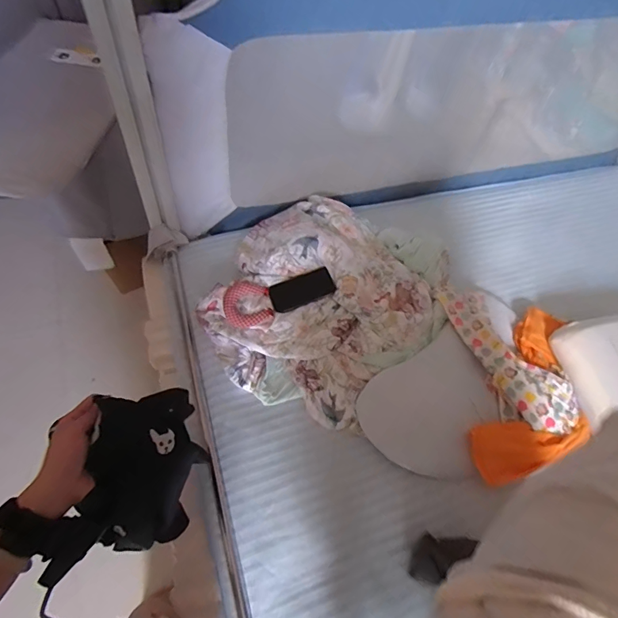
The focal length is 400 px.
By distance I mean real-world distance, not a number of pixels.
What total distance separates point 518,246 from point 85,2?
1.216 m

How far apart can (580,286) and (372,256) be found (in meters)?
0.671

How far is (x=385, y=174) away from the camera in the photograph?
214.5cm

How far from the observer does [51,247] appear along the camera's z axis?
1.558m

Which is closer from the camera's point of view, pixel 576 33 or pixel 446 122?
pixel 576 33

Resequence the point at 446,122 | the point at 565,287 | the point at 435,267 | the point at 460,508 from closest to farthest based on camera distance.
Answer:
the point at 460,508
the point at 435,267
the point at 565,287
the point at 446,122

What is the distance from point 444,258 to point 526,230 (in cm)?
38.6

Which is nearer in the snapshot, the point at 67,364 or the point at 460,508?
the point at 460,508

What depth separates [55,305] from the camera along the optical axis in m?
1.670

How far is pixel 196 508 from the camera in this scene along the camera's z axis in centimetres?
81.1

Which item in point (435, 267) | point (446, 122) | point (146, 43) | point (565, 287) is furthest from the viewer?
point (446, 122)

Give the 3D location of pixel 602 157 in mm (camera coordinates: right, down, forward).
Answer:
(1100, -566, 1512)

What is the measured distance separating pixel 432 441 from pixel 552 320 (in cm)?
49.3

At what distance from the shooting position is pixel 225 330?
0.949 m

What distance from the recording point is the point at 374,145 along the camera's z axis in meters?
2.163

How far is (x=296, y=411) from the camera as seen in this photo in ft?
3.001

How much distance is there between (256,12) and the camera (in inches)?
30.21

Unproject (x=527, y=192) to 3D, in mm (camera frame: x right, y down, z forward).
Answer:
(740, -394, 1364)

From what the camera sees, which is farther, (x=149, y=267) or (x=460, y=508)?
(x=149, y=267)

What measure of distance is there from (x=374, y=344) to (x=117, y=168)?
3.005 feet

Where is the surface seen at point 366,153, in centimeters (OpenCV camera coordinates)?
(31.2, -84.9, 220.2)

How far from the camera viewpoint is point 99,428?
0.467 metres

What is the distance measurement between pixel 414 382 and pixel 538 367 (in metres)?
0.318
